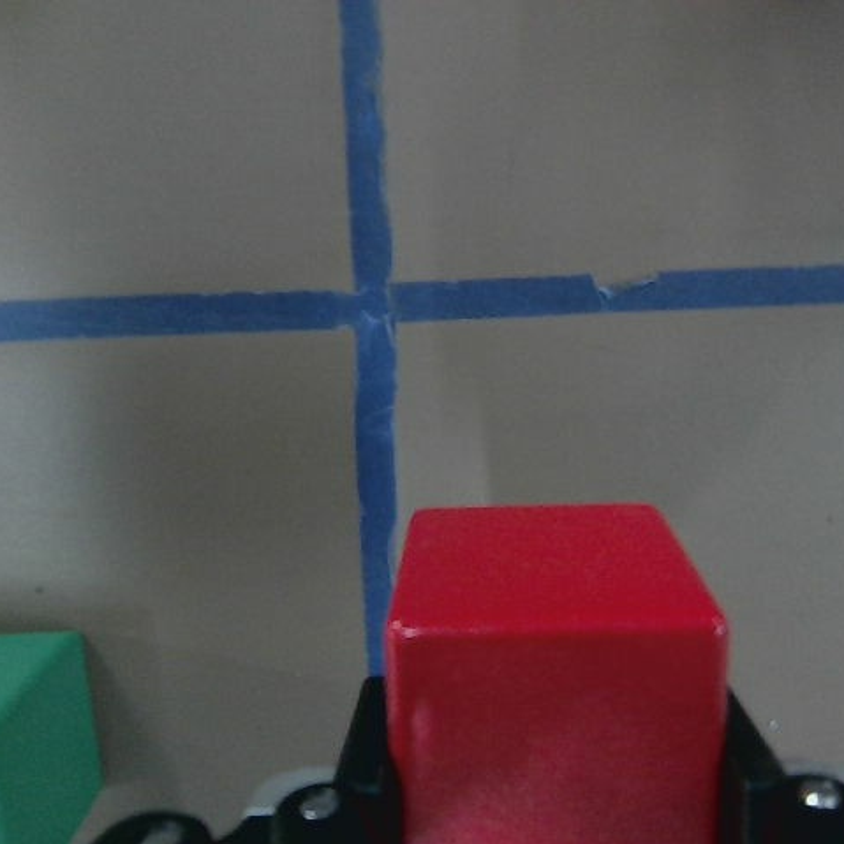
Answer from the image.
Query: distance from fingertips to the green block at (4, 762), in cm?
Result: 11.5 cm
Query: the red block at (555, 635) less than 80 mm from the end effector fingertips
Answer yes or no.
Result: Yes
